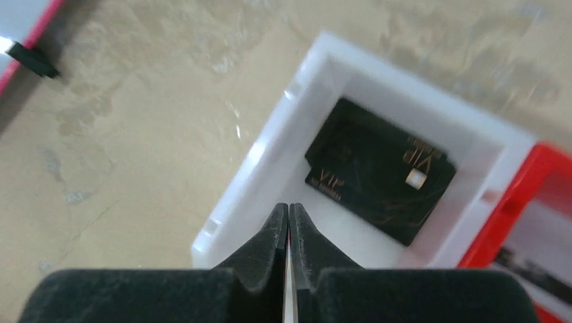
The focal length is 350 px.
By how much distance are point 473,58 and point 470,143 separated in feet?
0.30

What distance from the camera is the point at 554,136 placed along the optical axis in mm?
228

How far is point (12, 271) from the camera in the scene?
310 mm

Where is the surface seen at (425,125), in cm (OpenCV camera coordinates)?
(8.6, -2.2, 21.1)

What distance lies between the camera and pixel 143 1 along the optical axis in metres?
0.31

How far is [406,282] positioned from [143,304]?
26 millimetres

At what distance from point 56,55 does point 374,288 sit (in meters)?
0.38

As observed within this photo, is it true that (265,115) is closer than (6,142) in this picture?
Yes

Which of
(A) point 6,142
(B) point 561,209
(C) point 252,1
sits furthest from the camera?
(A) point 6,142

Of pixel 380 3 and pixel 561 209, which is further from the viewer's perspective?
pixel 380 3

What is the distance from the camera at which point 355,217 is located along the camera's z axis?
24.8cm

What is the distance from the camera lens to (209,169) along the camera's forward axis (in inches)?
10.98

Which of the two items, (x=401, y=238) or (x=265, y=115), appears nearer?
(x=401, y=238)

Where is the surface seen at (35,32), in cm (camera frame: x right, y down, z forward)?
(-21.4, -11.0, 29.9)

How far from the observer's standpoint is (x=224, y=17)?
0.29 metres

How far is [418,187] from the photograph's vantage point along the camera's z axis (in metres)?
0.23

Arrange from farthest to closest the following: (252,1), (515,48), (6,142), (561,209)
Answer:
(6,142) > (252,1) > (515,48) > (561,209)

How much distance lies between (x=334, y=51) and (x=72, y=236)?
10.68 inches

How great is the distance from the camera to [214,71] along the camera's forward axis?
28.7 centimetres

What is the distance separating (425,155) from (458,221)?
7.8 cm

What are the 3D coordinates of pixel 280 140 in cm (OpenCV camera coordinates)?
(-0.3, -1.2, 19.6)

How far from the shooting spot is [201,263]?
202 mm

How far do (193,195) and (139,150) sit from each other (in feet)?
0.21
